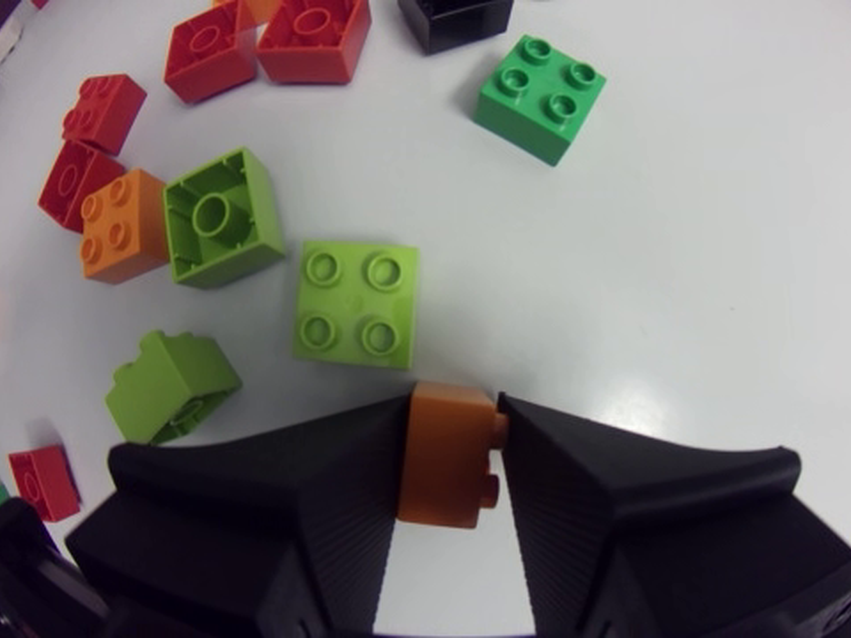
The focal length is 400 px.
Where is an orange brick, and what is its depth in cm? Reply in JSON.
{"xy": [447, 452], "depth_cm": 8.7}
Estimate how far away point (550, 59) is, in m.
0.111
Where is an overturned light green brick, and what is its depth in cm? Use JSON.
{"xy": [224, 215], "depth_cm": 10.6}
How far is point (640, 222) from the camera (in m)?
0.126
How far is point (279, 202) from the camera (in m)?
0.120
